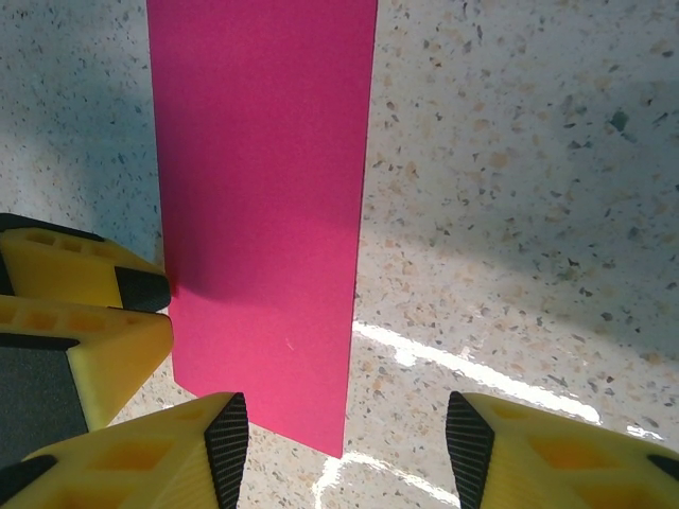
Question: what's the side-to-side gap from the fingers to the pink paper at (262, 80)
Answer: 1.1 in left.

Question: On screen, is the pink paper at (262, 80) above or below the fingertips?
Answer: Above.

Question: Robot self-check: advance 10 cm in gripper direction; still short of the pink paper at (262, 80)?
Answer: No.

